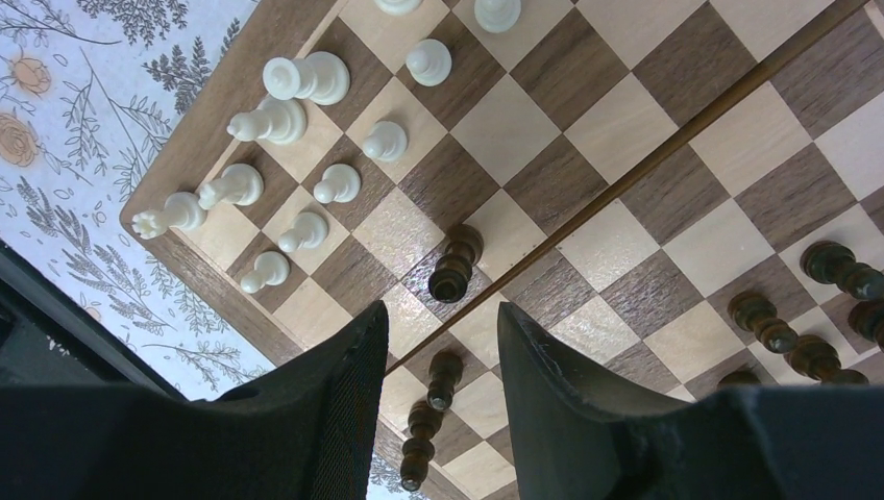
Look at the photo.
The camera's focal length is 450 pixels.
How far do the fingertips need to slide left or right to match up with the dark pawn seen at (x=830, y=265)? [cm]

Should be 14.1 centimeters to the right.

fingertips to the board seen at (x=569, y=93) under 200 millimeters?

Yes.

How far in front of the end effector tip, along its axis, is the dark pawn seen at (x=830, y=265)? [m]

Estimated 0.020 meters.

